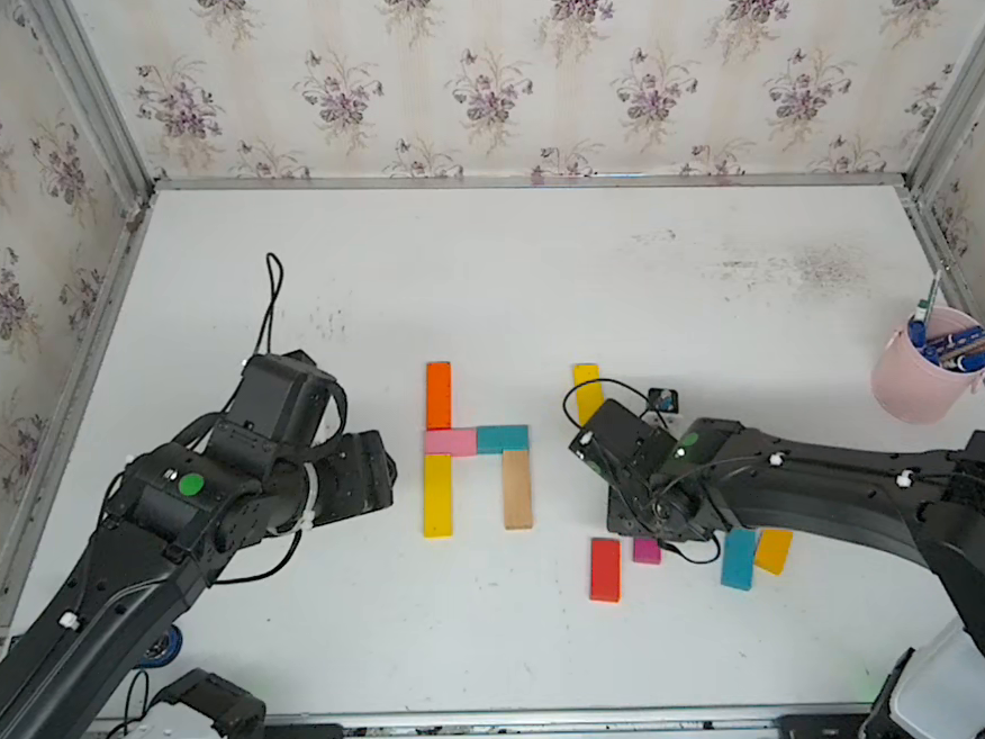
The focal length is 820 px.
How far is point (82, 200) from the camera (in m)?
1.126
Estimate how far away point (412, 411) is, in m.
0.980
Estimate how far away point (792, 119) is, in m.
1.208
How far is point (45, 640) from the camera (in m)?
0.445
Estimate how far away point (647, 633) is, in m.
0.828
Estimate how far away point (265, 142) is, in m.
1.210
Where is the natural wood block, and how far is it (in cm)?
(518, 475), 92.5 cm
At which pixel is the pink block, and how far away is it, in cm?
(436, 439), 96.1 cm
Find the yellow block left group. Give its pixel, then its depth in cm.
(439, 470), 93.3 cm
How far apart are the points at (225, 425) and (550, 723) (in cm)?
45.0
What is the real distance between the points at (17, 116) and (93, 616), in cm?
69.7
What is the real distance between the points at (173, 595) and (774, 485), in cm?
39.7
